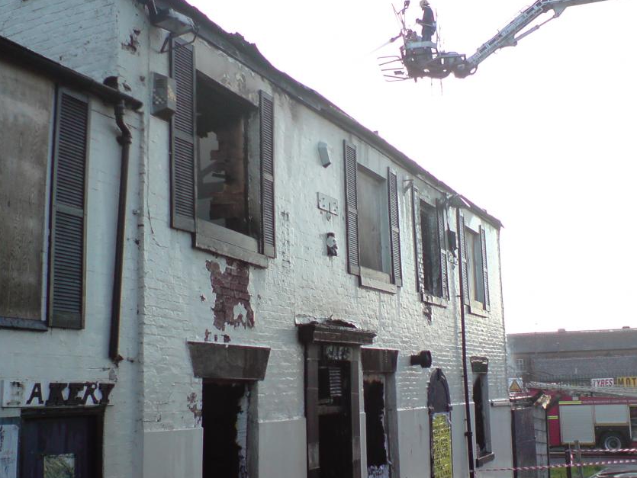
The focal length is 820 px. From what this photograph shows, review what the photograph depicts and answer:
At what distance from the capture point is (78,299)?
6.80 m

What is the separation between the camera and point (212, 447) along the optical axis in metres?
8.93

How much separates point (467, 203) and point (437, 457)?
561 centimetres

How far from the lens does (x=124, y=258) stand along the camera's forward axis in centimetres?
739

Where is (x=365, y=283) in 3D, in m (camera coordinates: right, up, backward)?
(0.69, -0.66, -12.23)

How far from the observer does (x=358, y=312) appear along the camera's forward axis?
11999 mm

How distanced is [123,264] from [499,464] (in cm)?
1290

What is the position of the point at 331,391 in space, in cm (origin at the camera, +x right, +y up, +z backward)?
(18, -209, -1127)

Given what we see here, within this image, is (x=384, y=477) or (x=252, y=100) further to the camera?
(x=384, y=477)

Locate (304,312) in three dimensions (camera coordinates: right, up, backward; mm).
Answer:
(-175, -928, -10388)

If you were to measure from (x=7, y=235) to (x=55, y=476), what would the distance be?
1.95 meters

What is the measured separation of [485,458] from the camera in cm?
1692

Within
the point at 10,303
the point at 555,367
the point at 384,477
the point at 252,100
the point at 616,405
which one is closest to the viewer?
the point at 10,303

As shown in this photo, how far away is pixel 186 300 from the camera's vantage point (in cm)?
809

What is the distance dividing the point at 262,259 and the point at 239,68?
2262 mm

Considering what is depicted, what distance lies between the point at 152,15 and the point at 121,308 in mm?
2920

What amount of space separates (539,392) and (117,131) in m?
16.7

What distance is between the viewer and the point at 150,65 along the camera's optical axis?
8045 mm

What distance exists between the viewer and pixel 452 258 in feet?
54.1

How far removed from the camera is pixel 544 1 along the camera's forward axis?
776 inches

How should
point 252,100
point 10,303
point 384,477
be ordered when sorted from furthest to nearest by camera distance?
1. point 384,477
2. point 252,100
3. point 10,303

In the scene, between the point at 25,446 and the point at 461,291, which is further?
the point at 461,291

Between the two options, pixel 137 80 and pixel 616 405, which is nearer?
pixel 137 80
